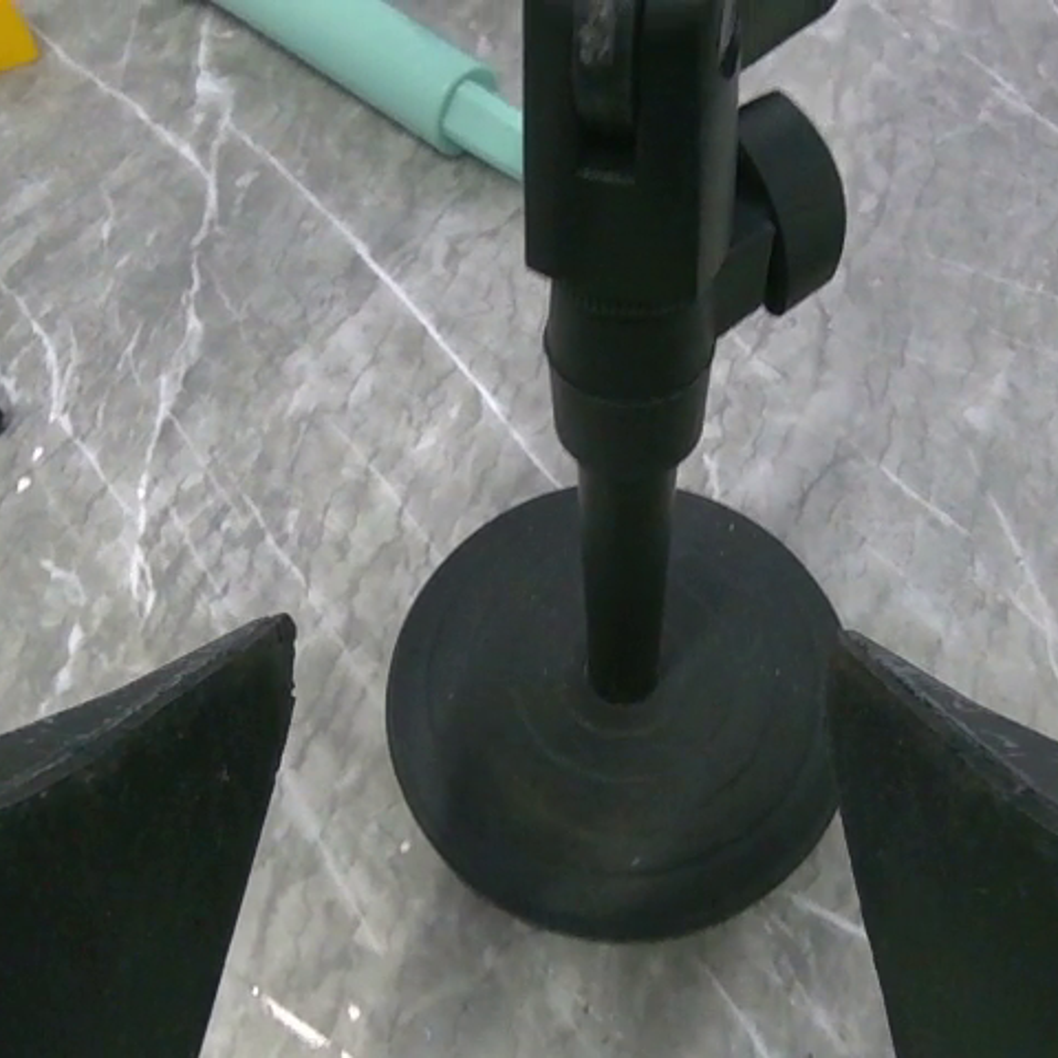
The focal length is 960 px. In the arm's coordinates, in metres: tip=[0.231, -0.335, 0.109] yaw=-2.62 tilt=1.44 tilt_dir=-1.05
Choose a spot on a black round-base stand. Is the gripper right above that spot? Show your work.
Black round-base stand: at (620, 816)
Spot straight below the gripper: (574, 790)
Error right in the image ≈ 0.010 m
Error up in the image ≈ -0.006 m
Image right, in the arm's axes = (cos(yaw), sin(yaw)) = (cos(-2.62), sin(-2.62)) = (-0.867, -0.498)
Image up, in the arm's axes = (-sin(yaw), cos(yaw)) = (0.498, -0.867)
Move = error right × image right + error up × image up = 0.010 × (-0.867, -0.498) + (-0.006) × (0.498, -0.867) = (-0.012, 0.000) m
New position = tip + move = (0.231, -0.335) + (-0.012, 0.000) = (0.219, -0.335) m
Distance to move = √((-0.012)² + 0.000²) = 0.012 m
Lined up (within 0.02 m)? 0.012 < 0.02, so yes
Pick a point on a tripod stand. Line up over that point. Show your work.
Tripod stand: at (620, 629)
Spot straight below the gripper: (574, 790)
Error right in the image ≈ 0.010 m
Error up in the image ≈ 0.020 m
Image right, in the arm's axes = (cos(yaw), sin(yaw)) = (cos(-2.62), sin(-2.62)) = (-0.867, -0.498)
Image up, in the arm's axes = (-sin(yaw), cos(yaw)) = (0.498, -0.867)
Move = error right × image right + error up × image up = 0.010 × (-0.867, -0.498) + 0.020 × (0.498, -0.867) = (0.001, -0.022) m
New position = tip + move = (0.231, -0.335) + (0.001, -0.022) = (0.232, -0.357) m
Distance to move = √(0.001² + (-0.022)²) = 0.022 m
Lined up already (within 0.02 m)? 0.022 ≥ 0.02, so no
